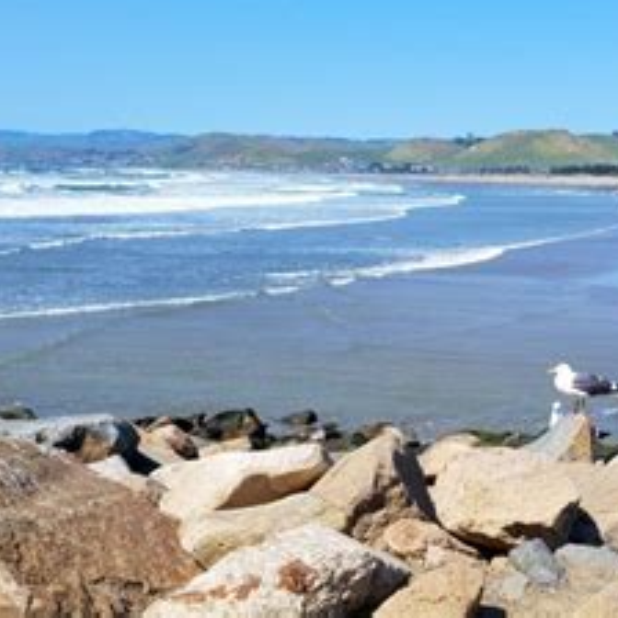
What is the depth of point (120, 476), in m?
6.789
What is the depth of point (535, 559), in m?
5.918
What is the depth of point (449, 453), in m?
8.070
